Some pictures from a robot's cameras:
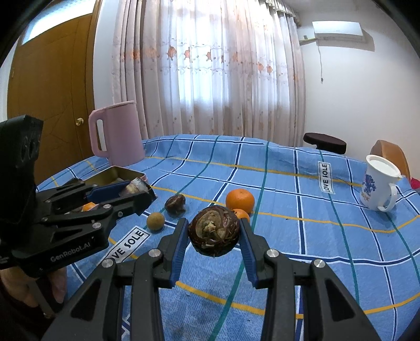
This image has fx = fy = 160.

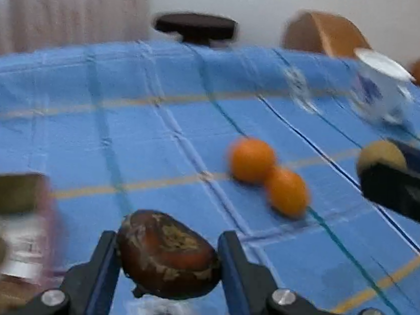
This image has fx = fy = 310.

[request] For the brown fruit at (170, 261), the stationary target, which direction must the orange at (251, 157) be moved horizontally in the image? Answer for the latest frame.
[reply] Left.
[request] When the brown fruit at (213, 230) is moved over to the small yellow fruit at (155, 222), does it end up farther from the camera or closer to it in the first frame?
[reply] Farther.
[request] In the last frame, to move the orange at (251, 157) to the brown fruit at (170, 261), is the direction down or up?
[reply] Down.
